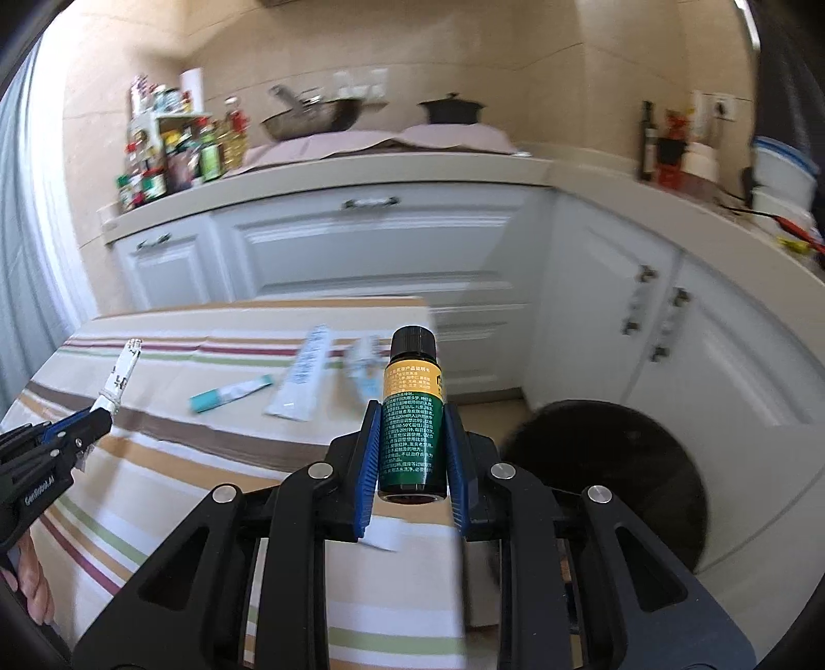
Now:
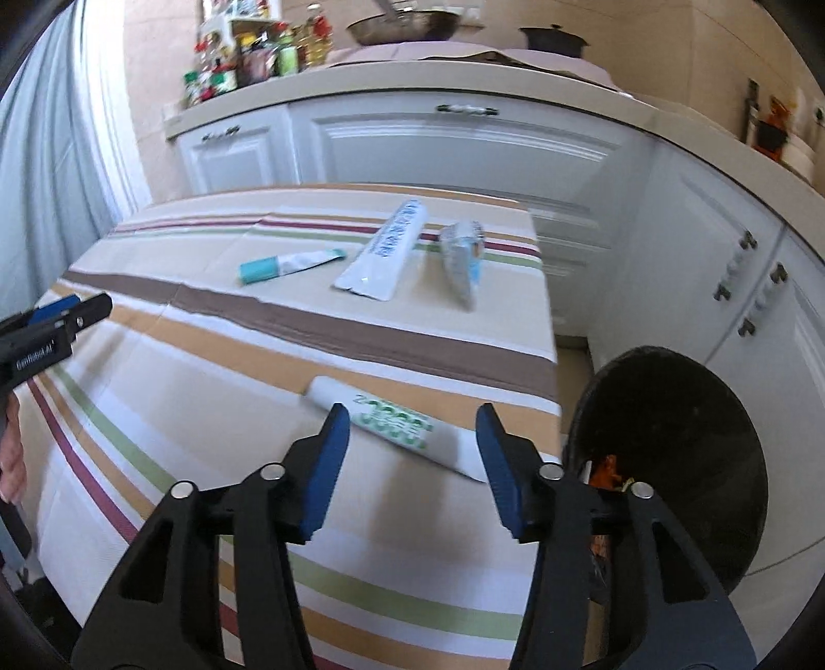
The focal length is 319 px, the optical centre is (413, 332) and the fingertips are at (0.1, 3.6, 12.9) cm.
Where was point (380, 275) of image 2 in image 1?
[301, 400]
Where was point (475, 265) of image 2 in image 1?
[372, 383]
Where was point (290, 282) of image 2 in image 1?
[232, 409]
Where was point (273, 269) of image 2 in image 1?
[217, 400]
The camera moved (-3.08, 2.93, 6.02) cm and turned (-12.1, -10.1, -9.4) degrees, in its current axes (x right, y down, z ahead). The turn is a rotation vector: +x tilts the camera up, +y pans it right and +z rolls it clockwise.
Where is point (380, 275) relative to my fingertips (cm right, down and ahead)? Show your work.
Match in image 1: (301, 400)
Lens distortion: too large to triangulate
Depth: about 22.0 cm
Right of the camera = (x - centre x) * depth / focal length = (380 - 413) * 22.0 / 319 = -2.3 cm
Down from the camera = (y - centre y) * depth / focal length = (275 - 332) * 22.0 / 319 = -3.9 cm
From the fingertips = (right, down, depth) - fingertips = (-2.3, -3.9, 22.0) - (0.1, 3.6, 12.9) = (-2.4, -7.5, 9.1) cm
Between the fingers? no
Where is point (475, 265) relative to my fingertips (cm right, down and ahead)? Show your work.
Match in image 1: (372, 383)
Lens distortion: small
Without the rotation = (372, 383) rotated by (12.1, 10.1, 9.4) degrees = (426, 313)
Parallax in x = 426 - 475 = -49 px
Pixels from centre = 426 - 413 = 13 px
Depth = (focal length * move right - pixels from centre * move ahead) / parallax = (319 * (-3.08) - 13 * 6.02) / (-49) = (-982.52 - 78.26) / (-49) = -1060.78 / (-49) = 21.6 cm
Right of the camera: about 4.3 cm
Down from the camera: about -4.7 cm
From the fingertips = (right, down, depth) - fingertips = (4.3, -4.7, 21.6) - (0.1, 3.6, 12.9) = (4.2, -8.3, 8.7) cm
Between the fingers? no
